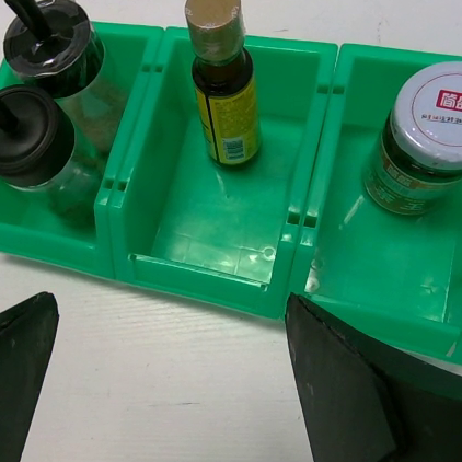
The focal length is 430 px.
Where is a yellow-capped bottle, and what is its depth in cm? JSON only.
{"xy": [223, 67], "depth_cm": 23.7}
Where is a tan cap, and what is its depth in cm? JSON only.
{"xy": [214, 9], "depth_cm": 20.8}
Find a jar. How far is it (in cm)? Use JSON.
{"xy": [452, 118], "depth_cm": 23.0}
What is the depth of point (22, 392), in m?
0.120
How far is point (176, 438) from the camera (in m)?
0.311
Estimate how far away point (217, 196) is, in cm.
34.5
